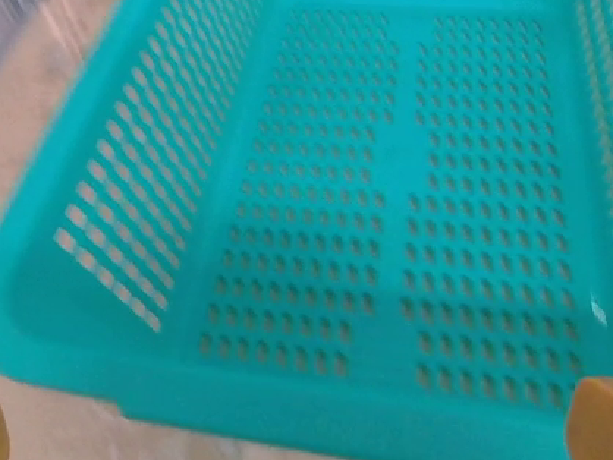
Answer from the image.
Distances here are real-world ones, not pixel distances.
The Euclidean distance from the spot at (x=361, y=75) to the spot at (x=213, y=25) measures 9.9 centimetres.
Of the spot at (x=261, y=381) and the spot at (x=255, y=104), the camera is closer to the spot at (x=261, y=381).
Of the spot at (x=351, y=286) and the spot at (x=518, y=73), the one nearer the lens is the spot at (x=351, y=286).
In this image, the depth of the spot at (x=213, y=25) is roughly 31.2 centimetres.
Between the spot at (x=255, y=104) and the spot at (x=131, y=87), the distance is 11.8 centimetres.
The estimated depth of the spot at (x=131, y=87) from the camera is 23.9 centimetres.
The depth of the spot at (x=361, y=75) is 35.6 centimetres.
